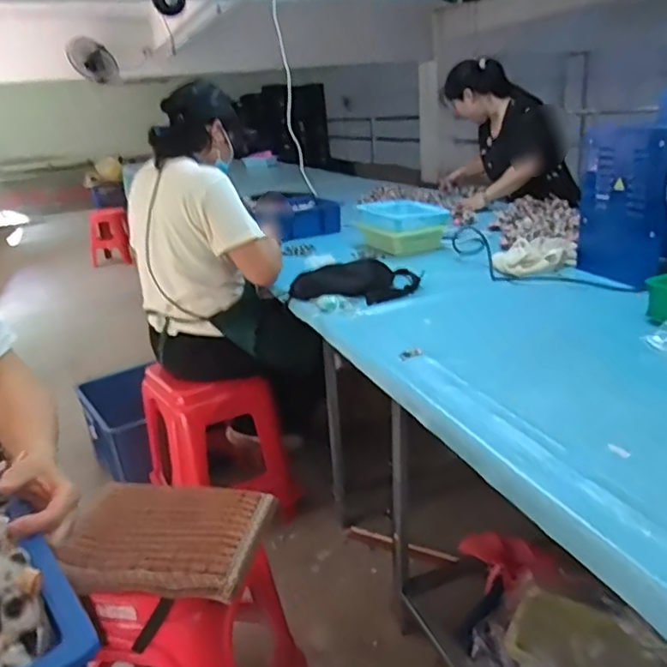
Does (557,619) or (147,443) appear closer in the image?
(557,619)

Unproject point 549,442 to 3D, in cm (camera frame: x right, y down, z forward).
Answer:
(28.7, 14.5, 78.9)

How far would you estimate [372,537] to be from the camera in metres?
1.727

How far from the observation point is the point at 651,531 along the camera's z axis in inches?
23.88

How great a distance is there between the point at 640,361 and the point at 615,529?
1.579 ft

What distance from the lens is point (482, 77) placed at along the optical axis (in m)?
2.449

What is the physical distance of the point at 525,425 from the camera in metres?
0.835

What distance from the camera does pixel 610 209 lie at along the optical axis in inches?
55.30

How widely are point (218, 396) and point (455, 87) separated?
176.9 centimetres

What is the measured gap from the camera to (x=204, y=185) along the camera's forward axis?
1.504 metres

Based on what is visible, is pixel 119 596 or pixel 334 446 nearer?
pixel 119 596

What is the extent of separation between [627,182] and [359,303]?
662 millimetres

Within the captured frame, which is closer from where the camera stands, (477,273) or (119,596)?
(119,596)

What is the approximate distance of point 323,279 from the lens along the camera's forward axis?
147.9 centimetres

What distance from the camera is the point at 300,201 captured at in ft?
7.752

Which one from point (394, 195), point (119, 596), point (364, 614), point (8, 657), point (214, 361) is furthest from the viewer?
point (394, 195)

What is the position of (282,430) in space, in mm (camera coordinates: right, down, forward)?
(-168, 321, 1963)

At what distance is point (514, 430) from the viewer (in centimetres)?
82.2

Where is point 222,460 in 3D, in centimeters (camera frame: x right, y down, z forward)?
(-40.2, 46.1, 215.6)

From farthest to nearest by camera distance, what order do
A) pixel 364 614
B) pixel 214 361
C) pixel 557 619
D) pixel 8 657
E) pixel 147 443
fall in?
pixel 147 443
pixel 214 361
pixel 364 614
pixel 557 619
pixel 8 657

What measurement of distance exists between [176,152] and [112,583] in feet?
3.694

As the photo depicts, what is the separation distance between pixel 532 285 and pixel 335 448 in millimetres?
741

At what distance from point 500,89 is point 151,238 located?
162.2cm
